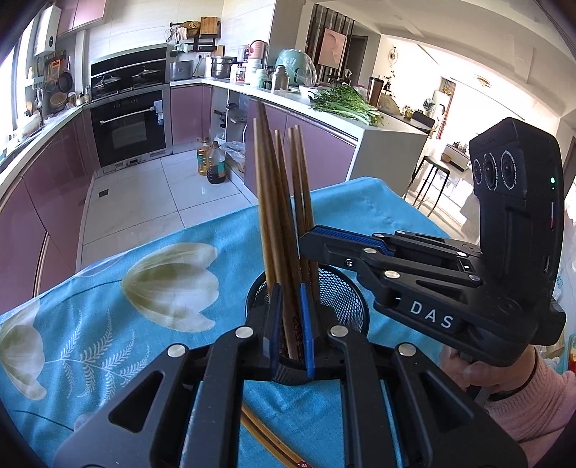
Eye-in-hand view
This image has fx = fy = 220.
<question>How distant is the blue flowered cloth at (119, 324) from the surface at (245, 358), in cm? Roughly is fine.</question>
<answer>~22 centimeters</answer>
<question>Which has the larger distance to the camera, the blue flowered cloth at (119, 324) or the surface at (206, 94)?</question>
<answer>The surface at (206, 94)</answer>
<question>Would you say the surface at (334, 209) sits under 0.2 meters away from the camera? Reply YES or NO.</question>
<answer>NO</answer>
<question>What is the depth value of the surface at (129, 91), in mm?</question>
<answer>~1309 millimeters</answer>
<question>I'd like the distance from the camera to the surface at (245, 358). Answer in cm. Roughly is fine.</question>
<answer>~7 centimeters</answer>
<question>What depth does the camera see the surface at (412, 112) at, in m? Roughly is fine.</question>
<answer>~2.11 meters</answer>
